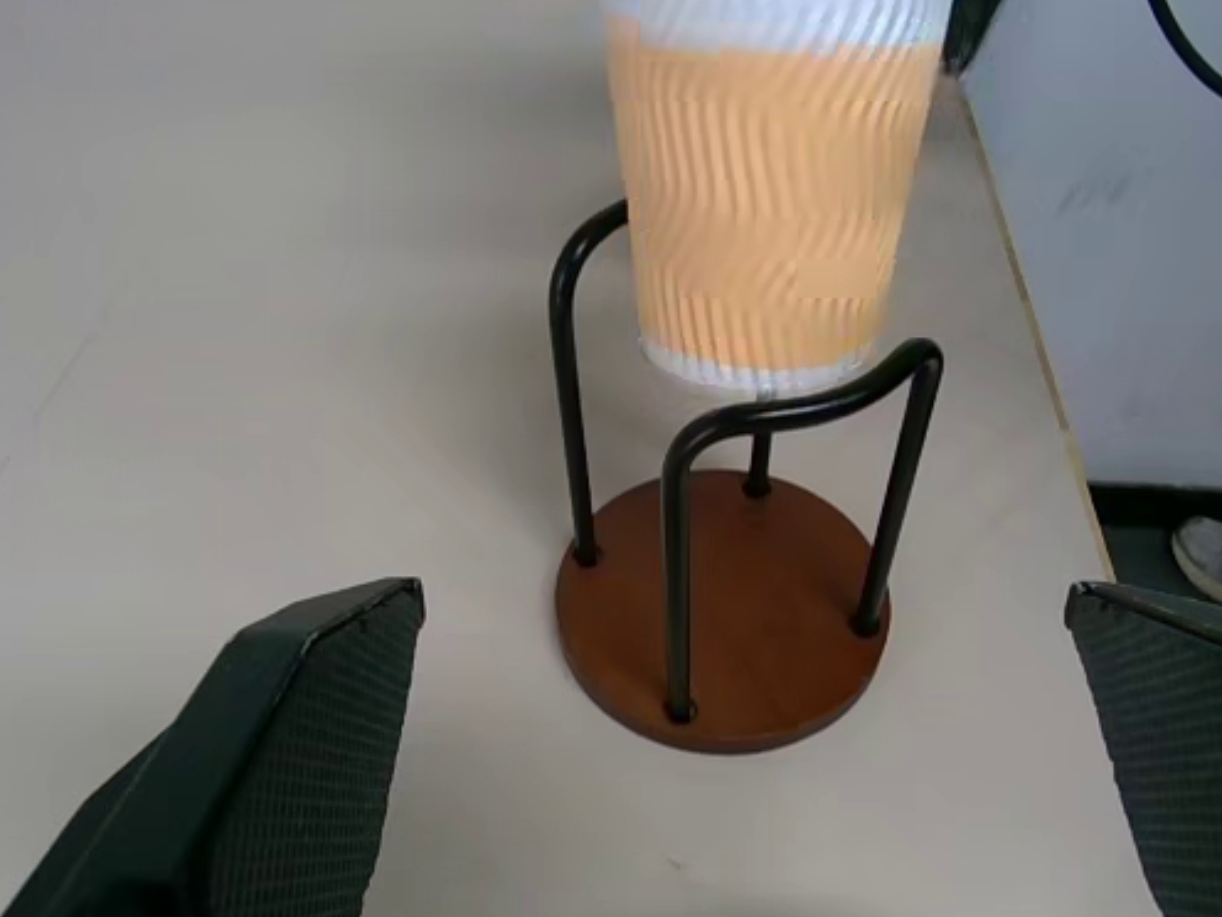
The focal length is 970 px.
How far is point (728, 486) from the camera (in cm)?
32.6
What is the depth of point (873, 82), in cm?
17.3
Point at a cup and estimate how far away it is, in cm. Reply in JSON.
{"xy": [769, 65], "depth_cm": 16.8}
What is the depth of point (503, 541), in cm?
32.0
